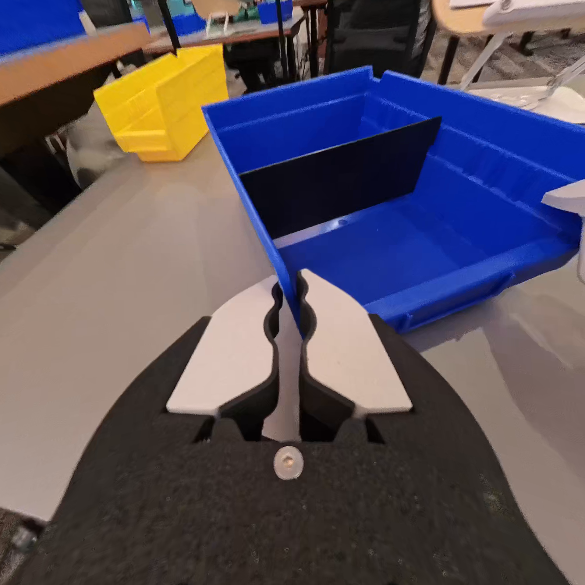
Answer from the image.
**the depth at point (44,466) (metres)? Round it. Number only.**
0.17

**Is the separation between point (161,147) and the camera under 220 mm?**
No

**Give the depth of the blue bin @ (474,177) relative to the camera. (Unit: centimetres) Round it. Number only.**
22

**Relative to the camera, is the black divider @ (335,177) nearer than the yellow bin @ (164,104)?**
Yes

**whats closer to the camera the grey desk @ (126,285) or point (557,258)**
point (557,258)

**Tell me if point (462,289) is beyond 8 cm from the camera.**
Yes

